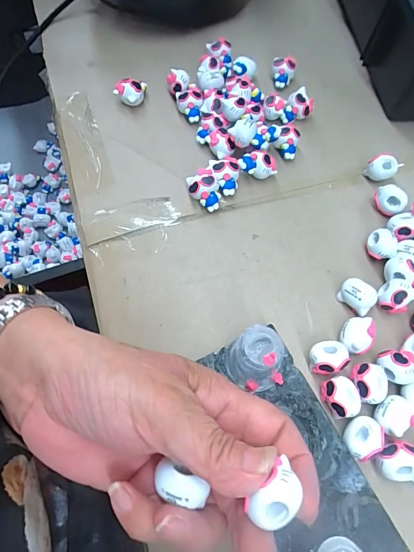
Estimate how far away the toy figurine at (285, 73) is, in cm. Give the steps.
Opposite edges: (283, 56), (283, 89)
Actual span: about 3.4 cm
Apparent span = 89 - 56 = 33 px
Focal length: about 360 px
Distance from the camera = focal length * actual span / apparent span = 360 * 3.4 / 33 = 37.1 cm
